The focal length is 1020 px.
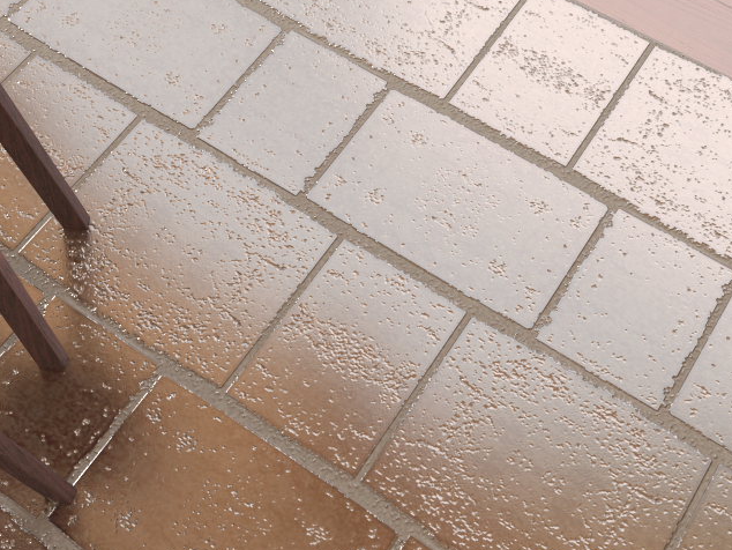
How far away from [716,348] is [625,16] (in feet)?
2.70

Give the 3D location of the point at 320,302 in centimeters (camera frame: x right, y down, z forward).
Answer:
(-9, 5, 201)

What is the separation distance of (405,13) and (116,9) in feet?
2.17

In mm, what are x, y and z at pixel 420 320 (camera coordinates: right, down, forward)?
(106, 89, 2011)

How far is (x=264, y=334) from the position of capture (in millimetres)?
1970

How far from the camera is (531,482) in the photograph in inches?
74.0

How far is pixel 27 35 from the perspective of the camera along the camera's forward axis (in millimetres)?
2257

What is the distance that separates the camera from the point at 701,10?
2431 millimetres

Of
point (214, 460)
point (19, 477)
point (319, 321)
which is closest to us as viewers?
point (19, 477)

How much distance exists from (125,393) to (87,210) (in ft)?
1.35

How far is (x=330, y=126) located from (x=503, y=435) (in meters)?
0.75

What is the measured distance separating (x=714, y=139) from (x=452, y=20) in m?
0.63

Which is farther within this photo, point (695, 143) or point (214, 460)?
point (695, 143)

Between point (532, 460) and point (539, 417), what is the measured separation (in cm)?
8

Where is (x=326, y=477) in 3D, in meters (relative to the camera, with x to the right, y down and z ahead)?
(-0.07, 0.37, 1.85)

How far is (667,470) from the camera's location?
6.28 feet

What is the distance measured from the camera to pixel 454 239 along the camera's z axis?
2100 mm

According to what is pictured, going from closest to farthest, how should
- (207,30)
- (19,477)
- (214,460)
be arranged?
(19,477)
(214,460)
(207,30)

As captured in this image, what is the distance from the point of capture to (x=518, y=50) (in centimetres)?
234

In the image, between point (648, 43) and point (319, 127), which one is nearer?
point (319, 127)

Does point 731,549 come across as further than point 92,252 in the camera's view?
No

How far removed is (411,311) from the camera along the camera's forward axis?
6.62 feet

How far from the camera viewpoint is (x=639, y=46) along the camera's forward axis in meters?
2.37
